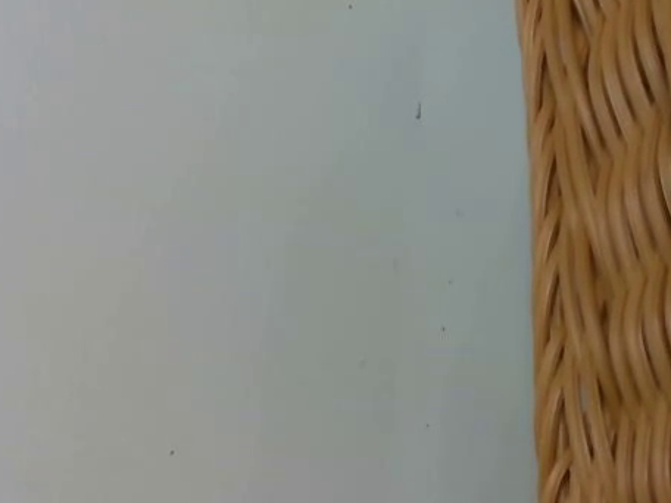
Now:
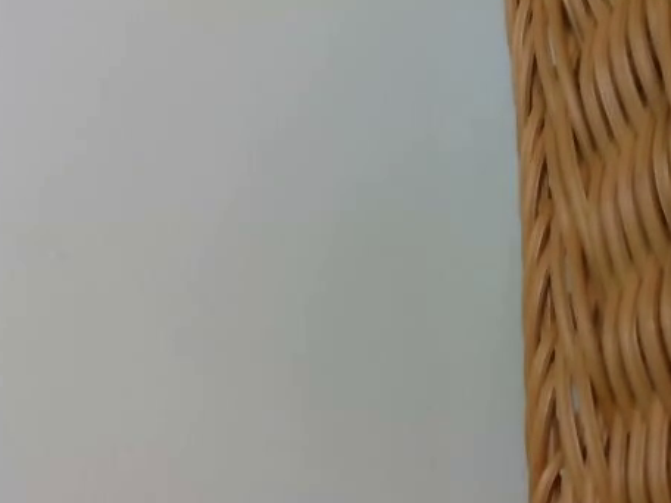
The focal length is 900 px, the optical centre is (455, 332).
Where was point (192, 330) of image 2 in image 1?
out of view
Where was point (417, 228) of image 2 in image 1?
[202, 41]
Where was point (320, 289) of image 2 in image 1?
[76, 110]
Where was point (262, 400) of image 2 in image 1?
[6, 240]
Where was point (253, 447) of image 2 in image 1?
out of view
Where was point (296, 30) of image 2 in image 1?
out of view
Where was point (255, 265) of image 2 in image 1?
out of view
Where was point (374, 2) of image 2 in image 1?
out of view
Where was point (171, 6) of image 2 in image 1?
out of view
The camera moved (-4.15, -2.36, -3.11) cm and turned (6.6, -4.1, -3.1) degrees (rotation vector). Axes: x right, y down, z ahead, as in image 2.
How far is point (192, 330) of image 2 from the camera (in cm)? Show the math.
In image 1: out of view, so can't triangulate
Depth ≈ 28.0 cm
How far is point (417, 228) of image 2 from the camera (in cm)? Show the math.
In image 1: (202, 41)
Lens distortion: small
Without the rotation = (202, 41) rotated by (-6.6, 4.1, 3.1) degrees = (289, 145)
Disparity in x = 289 - 417 = -128 px
Pixels from centre = 289 - 455 = -166 px
Depth = (focal length × move right - pixels from centre × move ahead) / disparity = (900 × (-4.15) - (-166) × (-3.11)) / (-128) = (-3735 - 516.26) / (-128) = -4251.26 / (-128) = 33.2 cm
